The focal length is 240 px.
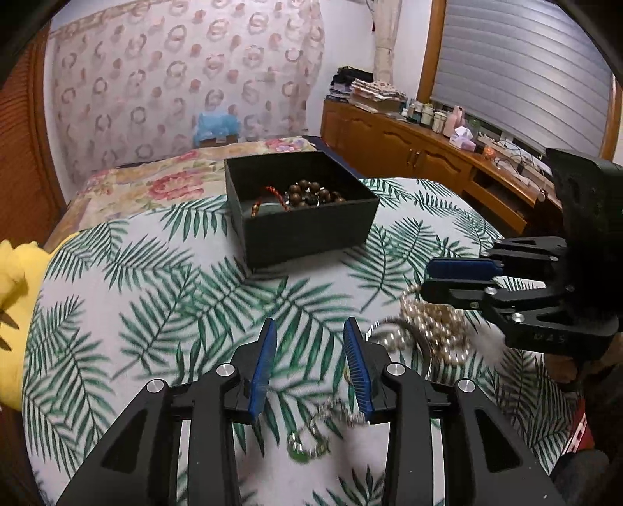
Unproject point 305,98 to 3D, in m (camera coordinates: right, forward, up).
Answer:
(-0.056, 1.742, 1.462)

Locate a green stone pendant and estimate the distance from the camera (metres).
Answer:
(300, 455), 0.111 metres

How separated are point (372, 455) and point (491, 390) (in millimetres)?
123

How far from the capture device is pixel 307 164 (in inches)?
11.20

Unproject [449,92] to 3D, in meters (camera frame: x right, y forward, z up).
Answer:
(1.037, 1.223, 1.296)

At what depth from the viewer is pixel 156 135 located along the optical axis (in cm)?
139.6

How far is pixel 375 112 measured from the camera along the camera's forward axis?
142.9cm

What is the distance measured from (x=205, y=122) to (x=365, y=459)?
209.2cm

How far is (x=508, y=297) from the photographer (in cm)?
10.1

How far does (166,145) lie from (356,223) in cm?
198.8

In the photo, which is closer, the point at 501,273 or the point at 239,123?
the point at 501,273

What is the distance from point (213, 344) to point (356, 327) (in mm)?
106

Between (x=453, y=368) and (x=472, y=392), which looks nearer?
(x=472, y=392)

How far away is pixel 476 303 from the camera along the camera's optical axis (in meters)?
0.116

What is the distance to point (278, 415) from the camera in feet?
0.420

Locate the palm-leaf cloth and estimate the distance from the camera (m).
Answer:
(156, 296), 0.174 m

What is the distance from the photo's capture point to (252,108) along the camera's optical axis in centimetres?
164.1

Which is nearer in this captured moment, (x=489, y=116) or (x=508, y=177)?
(x=508, y=177)

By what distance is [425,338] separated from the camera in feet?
0.544

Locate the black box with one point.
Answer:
[304, 202]
